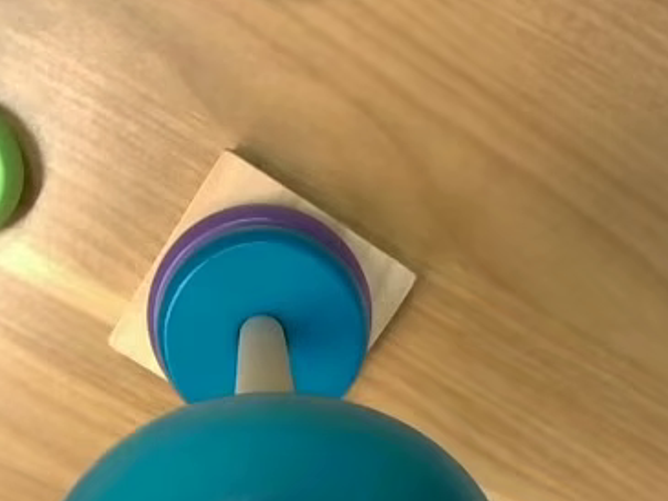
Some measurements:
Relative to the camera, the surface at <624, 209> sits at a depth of 11.3 inches.
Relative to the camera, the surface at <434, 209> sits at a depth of 11.0 inches.
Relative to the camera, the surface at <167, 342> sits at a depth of 8.3 inches.
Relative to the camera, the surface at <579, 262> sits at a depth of 11.4 inches.
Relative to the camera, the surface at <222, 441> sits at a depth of 3.1 inches.
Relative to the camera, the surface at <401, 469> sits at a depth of 3.2 inches.
